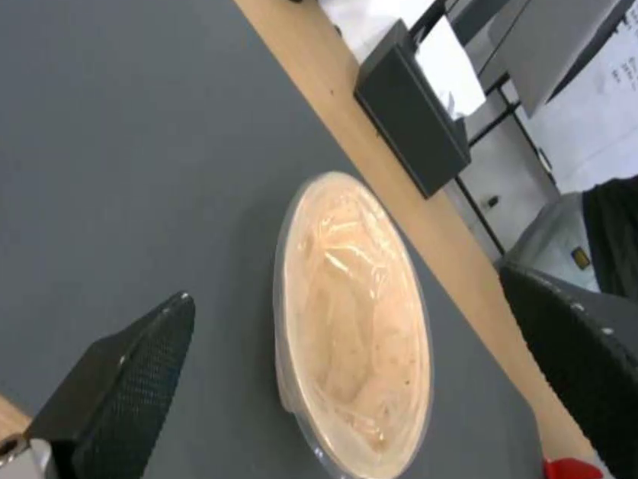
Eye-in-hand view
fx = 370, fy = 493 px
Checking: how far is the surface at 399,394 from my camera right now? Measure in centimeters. Close to 28.8 centimeters.
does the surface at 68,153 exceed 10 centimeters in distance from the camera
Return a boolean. true
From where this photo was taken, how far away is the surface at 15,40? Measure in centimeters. Maybe 24.9 centimeters.
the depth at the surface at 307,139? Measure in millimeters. Estimated at 479 millimeters.
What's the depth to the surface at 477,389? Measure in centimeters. Depth: 55.6 centimeters.
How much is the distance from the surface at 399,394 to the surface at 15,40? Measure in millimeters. I'd say 330 millimeters.
